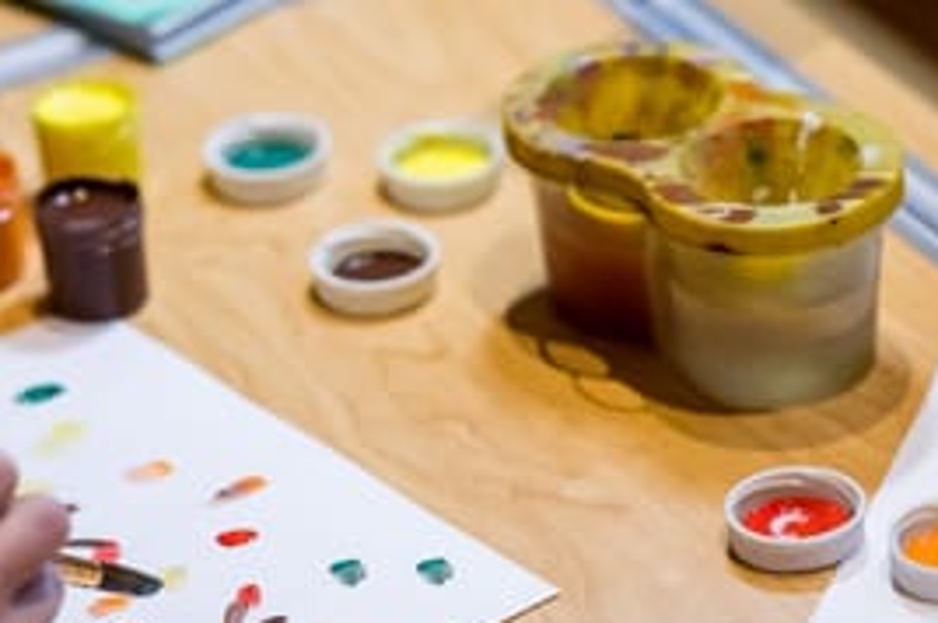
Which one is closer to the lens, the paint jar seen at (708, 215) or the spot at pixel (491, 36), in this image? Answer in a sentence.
Looking at the paint jar seen at (708, 215) and the spot at pixel (491, 36), the camera sits closer to the paint jar seen at (708, 215).
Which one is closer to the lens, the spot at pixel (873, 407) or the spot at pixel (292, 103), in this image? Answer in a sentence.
Looking at the spot at pixel (873, 407) and the spot at pixel (292, 103), the camera sits closer to the spot at pixel (873, 407).
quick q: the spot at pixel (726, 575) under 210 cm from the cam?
yes
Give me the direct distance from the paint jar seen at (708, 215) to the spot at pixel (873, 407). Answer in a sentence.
The Euclidean distance from the paint jar seen at (708, 215) to the spot at pixel (873, 407) measures 7.7 cm.
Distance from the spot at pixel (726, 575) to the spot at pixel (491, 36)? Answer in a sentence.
From the spot at pixel (491, 36) to the spot at pixel (726, 575) it is 32.5 cm.
